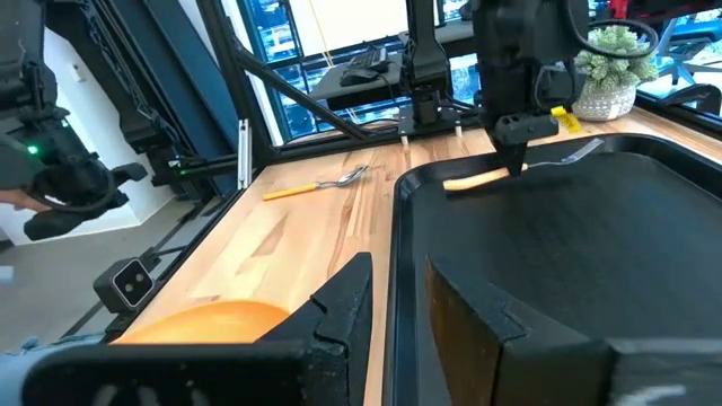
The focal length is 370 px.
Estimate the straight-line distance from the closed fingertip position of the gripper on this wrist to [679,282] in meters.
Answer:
0.308

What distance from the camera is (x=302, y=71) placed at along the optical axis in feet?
11.318

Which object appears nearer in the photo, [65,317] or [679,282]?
[679,282]

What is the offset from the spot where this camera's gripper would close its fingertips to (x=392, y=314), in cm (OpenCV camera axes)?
(1.0, 7.5, 20.4)

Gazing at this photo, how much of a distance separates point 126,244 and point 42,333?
90.0cm

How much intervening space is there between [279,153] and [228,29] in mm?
260

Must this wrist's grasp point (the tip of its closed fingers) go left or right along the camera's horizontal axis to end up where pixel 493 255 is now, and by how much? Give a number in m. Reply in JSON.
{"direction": "right", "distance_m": 0.118}

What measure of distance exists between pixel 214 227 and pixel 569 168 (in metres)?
0.540

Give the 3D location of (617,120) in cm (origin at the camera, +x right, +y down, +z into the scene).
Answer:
(42.3, -14.2, 61.5)

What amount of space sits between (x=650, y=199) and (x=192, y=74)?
10.023 ft

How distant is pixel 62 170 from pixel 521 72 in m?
0.552

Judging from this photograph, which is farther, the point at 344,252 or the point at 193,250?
the point at 193,250

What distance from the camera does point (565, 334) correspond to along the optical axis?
0.062m

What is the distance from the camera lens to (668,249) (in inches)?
12.91

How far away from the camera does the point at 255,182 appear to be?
0.738m

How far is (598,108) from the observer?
60.9cm

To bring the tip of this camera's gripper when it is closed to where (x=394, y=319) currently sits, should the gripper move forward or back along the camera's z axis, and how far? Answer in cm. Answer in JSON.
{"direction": "forward", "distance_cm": 20.0}

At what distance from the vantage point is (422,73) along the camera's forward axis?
2.177 feet

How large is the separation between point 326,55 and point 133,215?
2.119 meters

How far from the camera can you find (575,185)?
0.460m

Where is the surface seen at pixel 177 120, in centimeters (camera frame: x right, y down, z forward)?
(-141.1, -62.4, 270.6)

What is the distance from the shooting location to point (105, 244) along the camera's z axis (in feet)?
9.324

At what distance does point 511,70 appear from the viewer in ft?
1.296

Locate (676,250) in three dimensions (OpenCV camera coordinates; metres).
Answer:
(0.276, 0.042, 0.325)

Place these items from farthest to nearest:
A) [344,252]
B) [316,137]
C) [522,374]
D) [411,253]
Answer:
[316,137]
[344,252]
[411,253]
[522,374]

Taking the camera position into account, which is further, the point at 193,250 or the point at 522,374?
the point at 193,250

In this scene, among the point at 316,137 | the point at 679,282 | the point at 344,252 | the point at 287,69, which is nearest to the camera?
the point at 679,282
